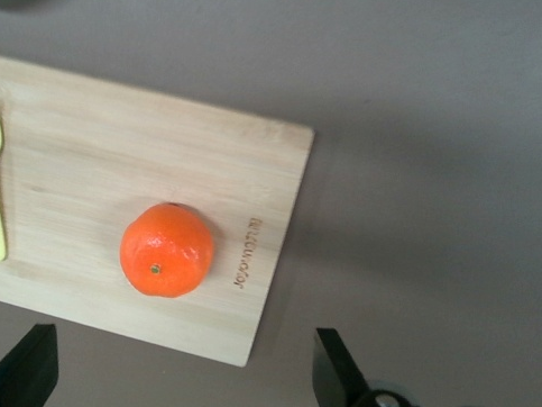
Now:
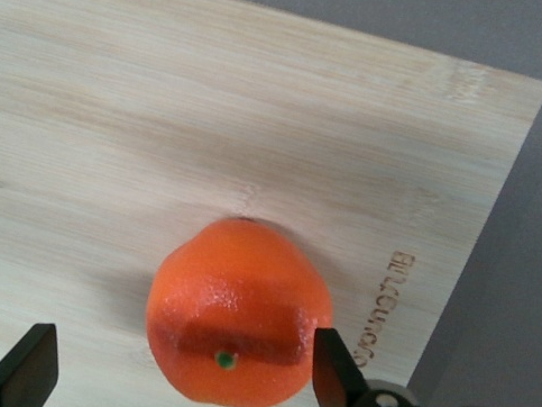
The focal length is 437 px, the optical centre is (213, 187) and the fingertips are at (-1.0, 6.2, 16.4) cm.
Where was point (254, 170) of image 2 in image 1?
[174, 178]
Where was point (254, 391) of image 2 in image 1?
[170, 286]
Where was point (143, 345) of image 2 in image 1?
[123, 276]
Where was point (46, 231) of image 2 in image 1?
[67, 214]
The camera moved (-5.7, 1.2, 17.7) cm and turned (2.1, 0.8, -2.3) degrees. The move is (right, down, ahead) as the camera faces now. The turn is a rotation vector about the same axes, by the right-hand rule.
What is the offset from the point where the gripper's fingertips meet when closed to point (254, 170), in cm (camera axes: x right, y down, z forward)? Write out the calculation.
Match in image 1: (174, 178)
Lens distortion: small
With the camera's turn undone = (174, 178) rotated by (-2.1, -0.8, 2.3) degrees = (168, 192)
Shift in x = 168 - 254 = -86 px
Pixels from centre = 168 - 213 = -45 px
Depth = (focal length × move right - pixels from centre × move ahead) / shift = (437 × (-5.7) - (-45) × 17.7) / (-86) = (-2490.9 - (-796.5)) / (-86) = -1694.4 / (-86) = 19.7 cm
Right of the camera = (x - centre x) × depth / focal length = (254 - 213) × 19.7 / 437 = 1.8 cm
Down from the camera = (y - centre y) × depth / focal length = (170 - 187) × 19.7 / 437 = -0.8 cm
From the fingertips = (right, down, depth) - fingertips = (1.8, -0.8, 19.7) - (-1.0, 6.2, 16.4) = (2.8, -7.0, 3.3) cm
If I closed now, would that point be between the fingertips? no
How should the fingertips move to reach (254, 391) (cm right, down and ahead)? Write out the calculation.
Match in image 1: (170, 286)
Lens distortion: small
With the camera's turn undone = (170, 286) rotated by (-2.1, -0.8, 2.3) degrees = (159, 301)
Shift in x = 159 - 254 = -95 px
Pixels from centre = 159 - 213 = -54 px
Depth = (focal length × move right - pixels from centre × move ahead) / shift = (437 × (-5.7) - (-54) × 17.7) / (-95) = (-2490.9 - (-955.8)) / (-95) = -1535.1 / (-95) = 16.2 cm
Right of the camera = (x - centre x) × depth / focal length = (254 - 213) × 16.2 / 437 = 1.5 cm
Down from the camera = (y - centre y) × depth / focal length = (391 - 187) × 16.2 / 437 = 7.6 cm
From the fingertips = (right, down, depth) - fingertips = (1.5, 7.6, 16.2) - (-1.0, 6.2, 16.4) = (2.5, 1.4, -0.2) cm
If I closed now, would that point be between the fingertips? maybe
